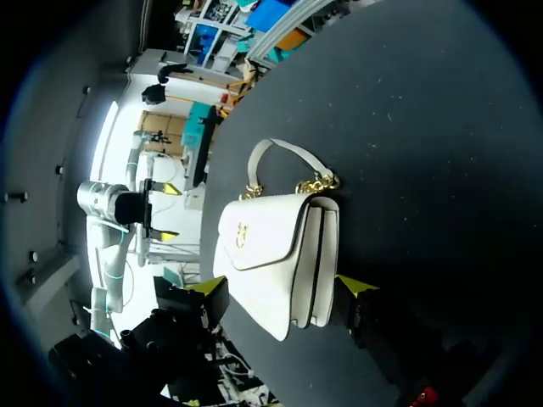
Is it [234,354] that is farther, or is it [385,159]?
[234,354]

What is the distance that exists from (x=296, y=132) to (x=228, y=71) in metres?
3.614

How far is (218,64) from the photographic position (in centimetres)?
229.1

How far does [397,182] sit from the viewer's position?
11.8cm

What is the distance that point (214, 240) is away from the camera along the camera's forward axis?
1.687 feet

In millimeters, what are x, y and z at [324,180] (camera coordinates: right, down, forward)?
(42, -29, 166)

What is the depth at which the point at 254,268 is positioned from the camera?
0.567ft

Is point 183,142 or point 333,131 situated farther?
point 183,142

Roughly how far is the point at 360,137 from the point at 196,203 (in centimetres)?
281.5

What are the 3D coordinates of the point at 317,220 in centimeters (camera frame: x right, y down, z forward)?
(3.2, 0.9, 15.6)

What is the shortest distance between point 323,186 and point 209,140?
4.457ft

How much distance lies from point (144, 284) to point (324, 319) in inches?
136.71

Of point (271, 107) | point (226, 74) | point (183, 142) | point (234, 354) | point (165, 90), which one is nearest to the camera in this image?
point (271, 107)

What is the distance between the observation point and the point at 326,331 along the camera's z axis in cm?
15.4

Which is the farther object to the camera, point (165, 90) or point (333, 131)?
point (165, 90)

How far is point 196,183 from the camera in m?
1.249

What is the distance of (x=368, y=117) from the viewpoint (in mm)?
140

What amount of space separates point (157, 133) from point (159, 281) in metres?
2.444

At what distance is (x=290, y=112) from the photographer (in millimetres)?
250

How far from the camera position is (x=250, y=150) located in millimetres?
358

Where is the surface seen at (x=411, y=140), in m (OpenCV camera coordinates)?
(0.103, -0.056, 0.107)

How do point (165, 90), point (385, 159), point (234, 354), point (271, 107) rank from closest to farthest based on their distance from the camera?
1. point (385, 159)
2. point (271, 107)
3. point (234, 354)
4. point (165, 90)

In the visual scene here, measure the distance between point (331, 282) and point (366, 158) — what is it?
11.7 cm
